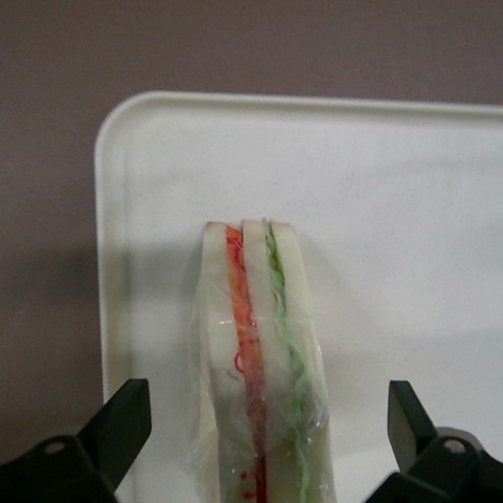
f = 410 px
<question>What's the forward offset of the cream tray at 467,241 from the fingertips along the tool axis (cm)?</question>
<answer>7.6</answer>
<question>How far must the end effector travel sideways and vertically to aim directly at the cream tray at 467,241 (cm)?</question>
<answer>right: 10.7, up: 4.9</answer>
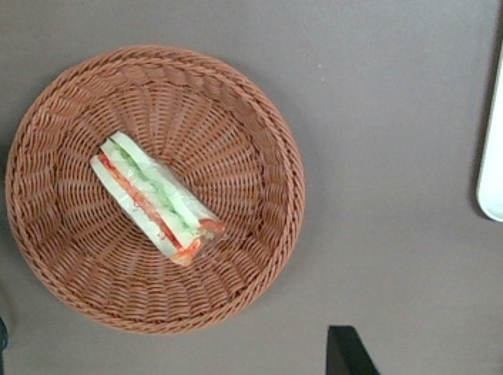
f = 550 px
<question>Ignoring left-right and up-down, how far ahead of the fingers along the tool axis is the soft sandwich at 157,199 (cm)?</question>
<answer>33.0</answer>
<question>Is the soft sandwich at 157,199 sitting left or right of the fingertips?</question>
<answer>left</answer>
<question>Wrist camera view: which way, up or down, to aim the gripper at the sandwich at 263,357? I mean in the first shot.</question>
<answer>up</answer>
